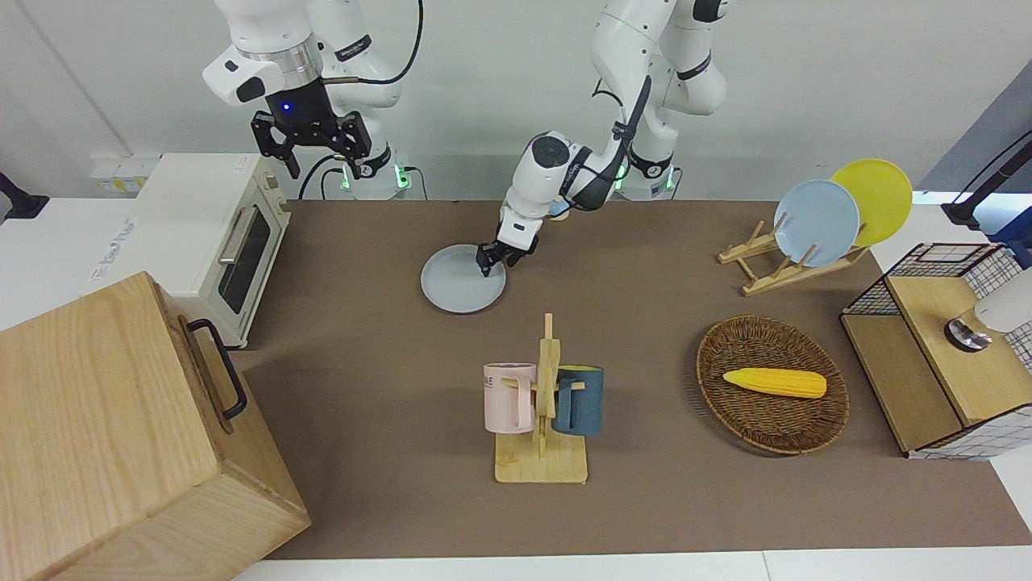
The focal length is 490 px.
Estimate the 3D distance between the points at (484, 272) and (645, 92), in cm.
48.5
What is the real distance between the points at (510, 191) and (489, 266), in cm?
19.8
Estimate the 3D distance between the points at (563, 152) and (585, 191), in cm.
10.1
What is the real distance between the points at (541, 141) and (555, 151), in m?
0.03
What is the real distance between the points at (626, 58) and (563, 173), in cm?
21.7
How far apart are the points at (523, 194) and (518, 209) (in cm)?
4.0
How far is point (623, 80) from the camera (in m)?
0.86
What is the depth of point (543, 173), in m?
0.85
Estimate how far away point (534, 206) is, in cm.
91.6
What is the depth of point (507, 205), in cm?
94.0
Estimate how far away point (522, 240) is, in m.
0.93
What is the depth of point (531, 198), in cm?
89.3
